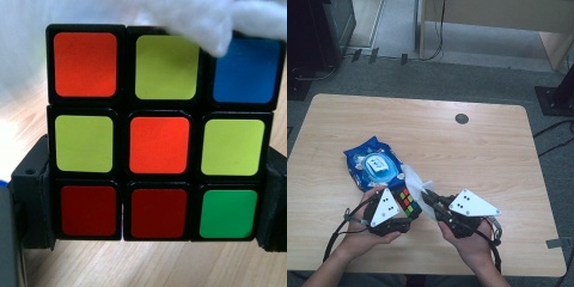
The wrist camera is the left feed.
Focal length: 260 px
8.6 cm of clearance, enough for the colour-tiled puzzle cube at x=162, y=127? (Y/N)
Y
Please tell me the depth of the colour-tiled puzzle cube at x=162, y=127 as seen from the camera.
approx. 2.8 in
